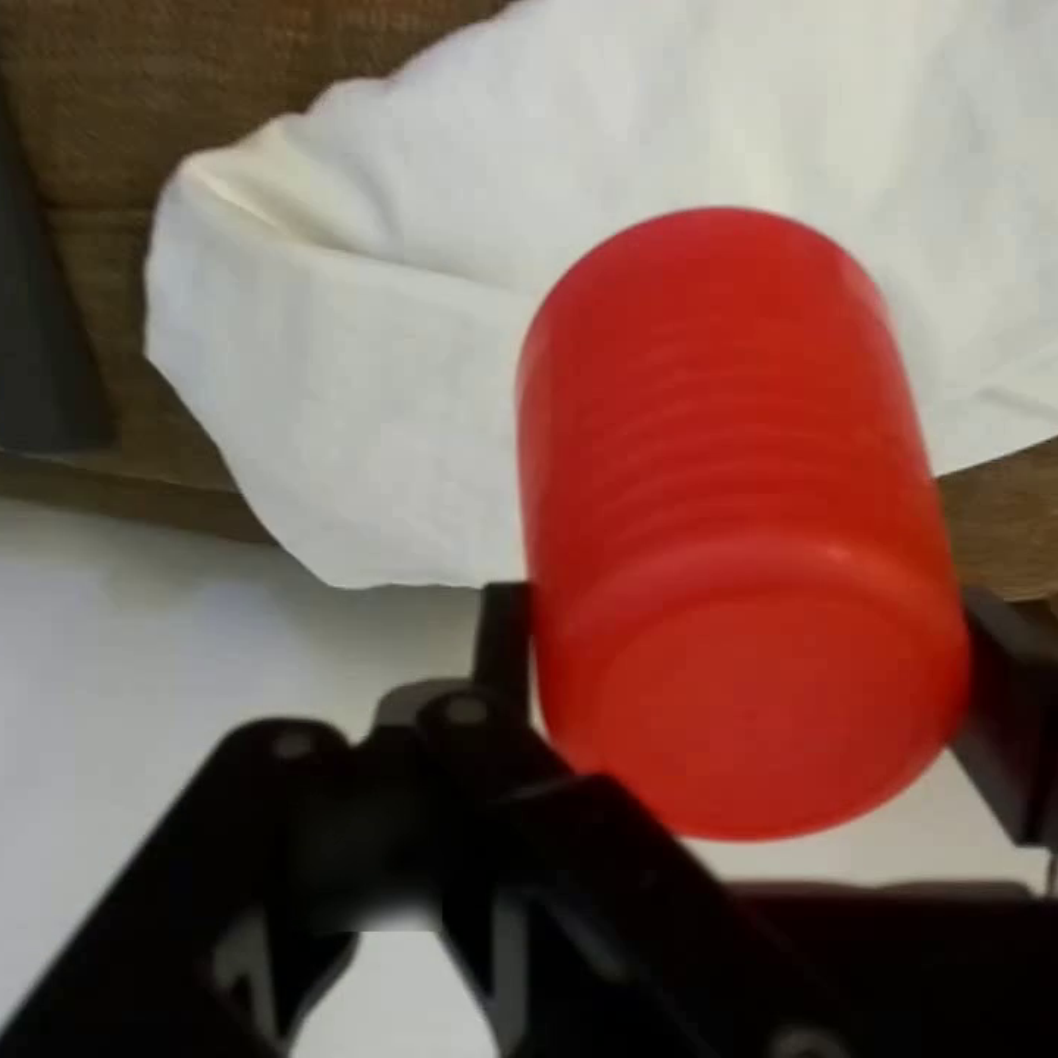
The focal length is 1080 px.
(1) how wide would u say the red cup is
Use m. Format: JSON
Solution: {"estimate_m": 0.058}
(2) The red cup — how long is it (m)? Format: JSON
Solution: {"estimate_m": 0.098}
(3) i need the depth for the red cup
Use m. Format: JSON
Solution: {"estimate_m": 0.130}
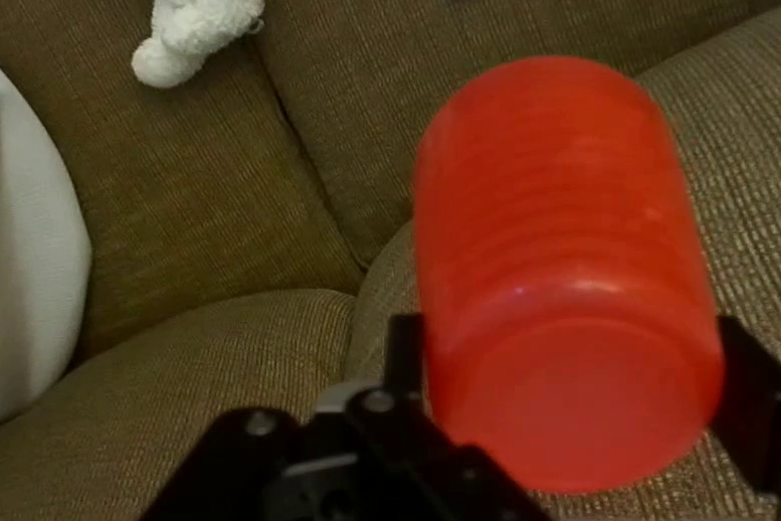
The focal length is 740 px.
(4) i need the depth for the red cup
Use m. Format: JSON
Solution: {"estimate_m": 0.138}
